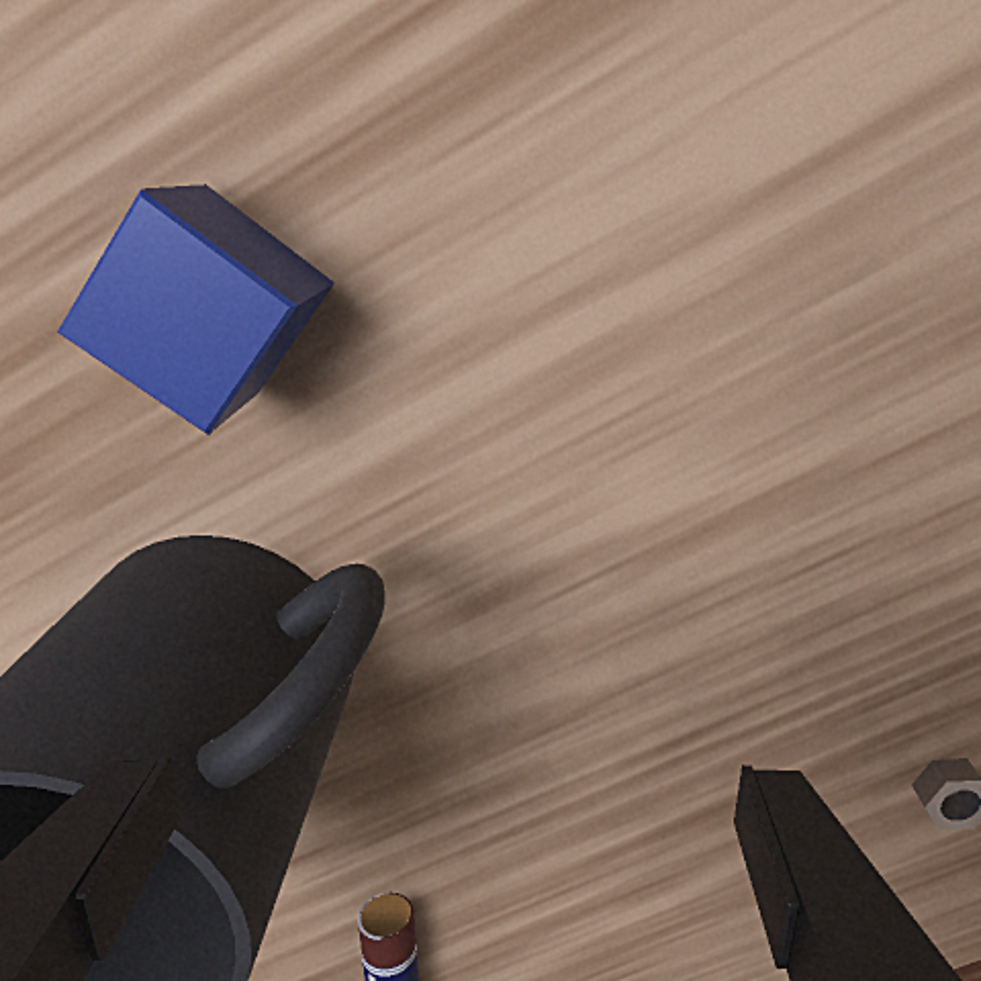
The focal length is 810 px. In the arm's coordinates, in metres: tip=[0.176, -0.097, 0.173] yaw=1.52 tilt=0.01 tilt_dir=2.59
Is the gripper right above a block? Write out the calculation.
Block: pixel (195, 303)
Where the gripper would land: (494, 493)
Gap right in the image ≈ -0.061 m
Gap up in the image ≈ 0.056 m
Image right, in the arm's axes = (cos(yaw), sin(yaw)) = (cos(1.52), sin(1.52)) = (0.051, 0.999)
Image up, in the arm's axes = (-sin(yaw), cos(yaw)) = (-0.999, 0.051)
Move = gap right · image right + gap up · image up = -0.061 · (0.051, 0.999) + 0.056 · (-0.999, 0.051) = (-0.059, -0.058) m
New position = tip + move = (0.176, -0.097) + (-0.059, -0.058) = (0.117, -0.155) m
Length of the move = √((-0.059)² + (-0.058)²) = 0.083 m
Lined up (within 0.02 m)? 0.083 ≥ 0.02, so no
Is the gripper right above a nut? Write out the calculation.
Nut: pixel (957, 804)
Where the gripper would land: (494, 493)
Gap right in the image ≈ 0.149 m
Gap up in the image ≈ -0.104 m
Image right, in the arm's axes = (cos(yaw), sin(yaw)) = (cos(1.52), sin(1.52)) = (0.051, 0.999)
Image up, in the arm's axes = (-sin(yaw), cos(yaw)) = (-0.999, 0.051)
Move = gap right · image right + gap up · image up = 0.149 · (0.051, 0.999) + (-0.104) · (-0.999, 0.051) = (0.111, 0.144) m
New position = tip + move = (0.176, -0.097) + (0.111, 0.144) = (0.287, 0.047) m
Length of the move = √(0.111² + 0.144²) = 0.182 m
Lined up (within 0.02 m)? 0.182 ≥ 0.02, so no
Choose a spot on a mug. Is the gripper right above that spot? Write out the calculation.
Mug: pixel (150, 699)
Where the gripper would land: (494, 493)
Gap right in the image ≈ -0.066 m
Gap up in the image ≈ -0.018 m
Image right, in the arm's axes = (cos(yaw), sin(yaw)) = (cos(1.52), sin(1.52)) = (0.051, 0.999)
Image up, in the arm's axes = (-sin(yaw), cos(yaw)) = (-0.999, 0.051)
Move = gap right · image right + gap up · image up = -0.066 · (0.051, 0.999) + (-0.018) · (-0.999, 0.051) = (0.015, -0.067) m
New position = tip + move = (0.176, -0.097) + (0.015, -0.067) = (0.191, -0.164) m
Length of the move = √(0.015² + (-0.067)²) = 0.069 m
Lined up (within 0.02 m)? 0.069 ≥ 0.02, so no
